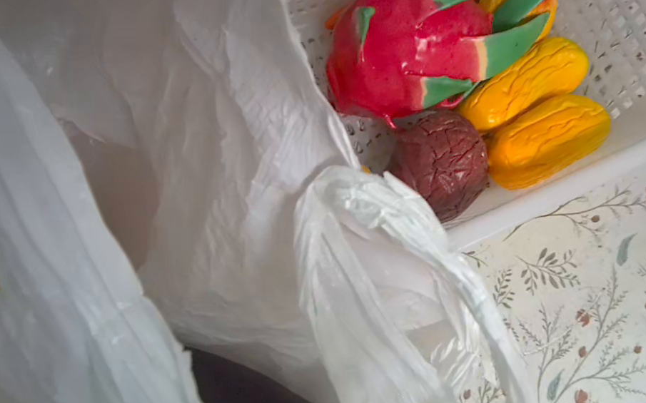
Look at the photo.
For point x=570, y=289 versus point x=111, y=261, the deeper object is point x=570, y=289.
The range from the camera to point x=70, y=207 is 11.0 cm.
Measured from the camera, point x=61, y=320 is 11.5 cm away.
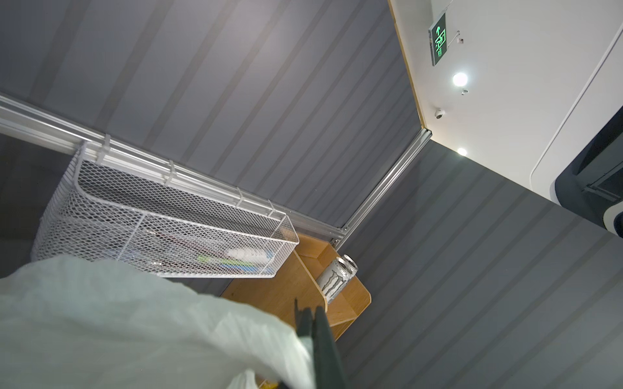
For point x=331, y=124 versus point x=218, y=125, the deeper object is point x=331, y=124.
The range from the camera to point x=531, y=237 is 58.8 cm.
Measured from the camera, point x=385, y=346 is 71.6 cm away.
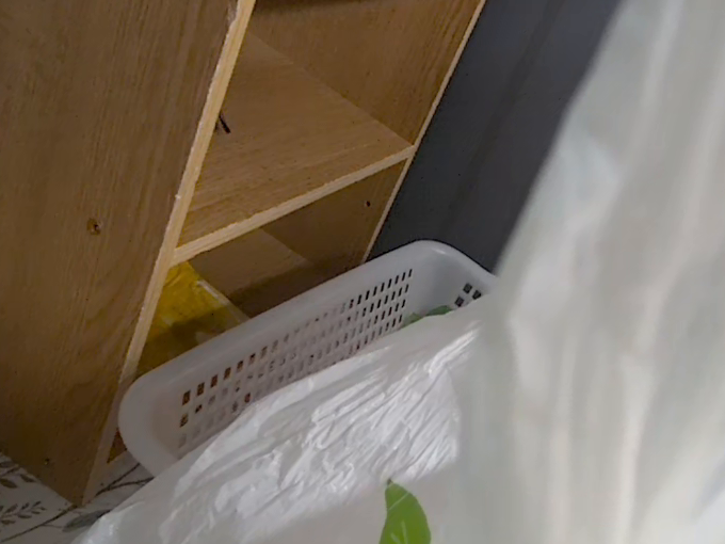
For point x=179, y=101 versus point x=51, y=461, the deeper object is point x=51, y=461.
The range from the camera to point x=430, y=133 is 68.4 cm.
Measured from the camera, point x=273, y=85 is 60.2 cm away.
